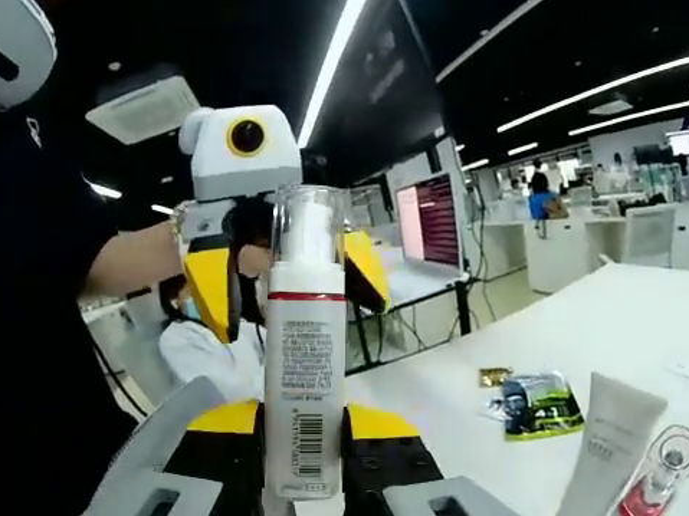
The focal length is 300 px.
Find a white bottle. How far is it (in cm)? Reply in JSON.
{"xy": [305, 351], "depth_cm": 10.0}
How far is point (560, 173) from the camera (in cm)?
372.7
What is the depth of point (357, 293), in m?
0.137
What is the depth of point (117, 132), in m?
2.301
